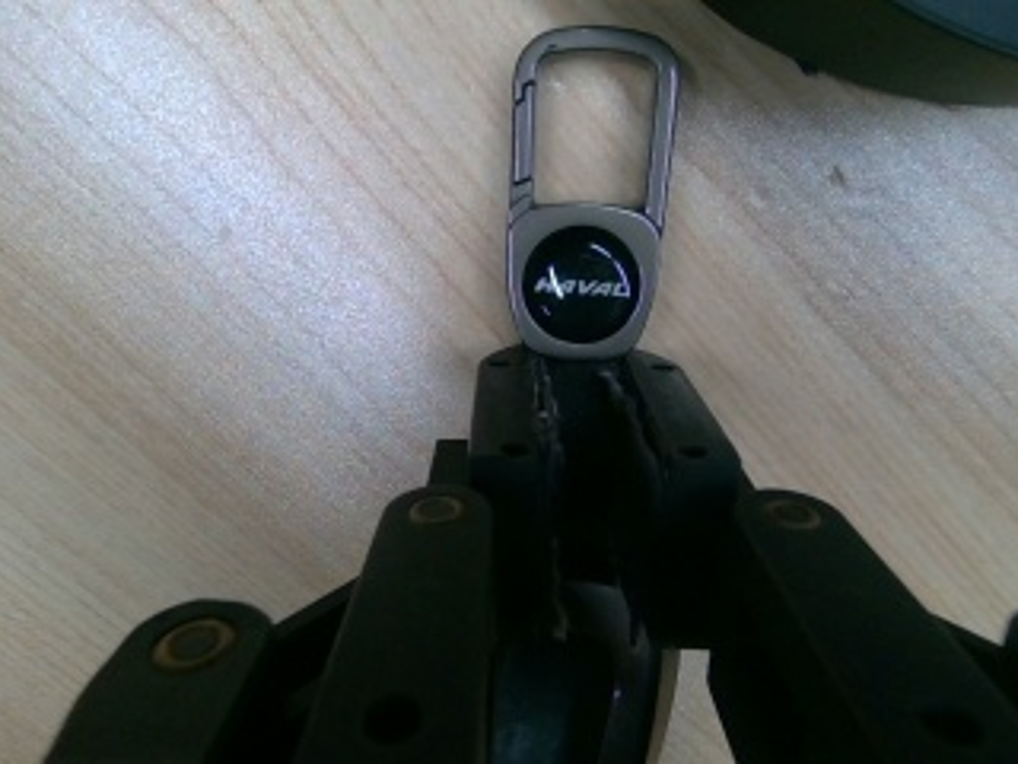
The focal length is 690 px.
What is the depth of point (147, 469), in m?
0.111
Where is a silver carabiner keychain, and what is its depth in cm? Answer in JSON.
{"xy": [580, 246], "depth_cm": 8.0}
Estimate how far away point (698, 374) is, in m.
0.106
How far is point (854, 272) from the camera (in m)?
0.100
